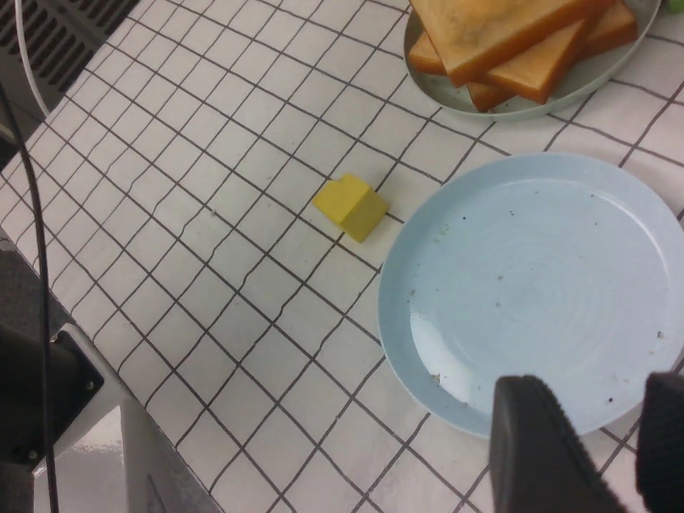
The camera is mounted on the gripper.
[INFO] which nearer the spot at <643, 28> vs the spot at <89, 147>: The spot at <643, 28>.
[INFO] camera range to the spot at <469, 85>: 19 inches.
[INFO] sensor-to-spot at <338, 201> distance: 19 inches.
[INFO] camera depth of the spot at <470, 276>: 17 inches.
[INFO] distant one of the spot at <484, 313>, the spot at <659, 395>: The spot at <484, 313>.
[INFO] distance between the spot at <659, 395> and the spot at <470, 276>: 13 inches.
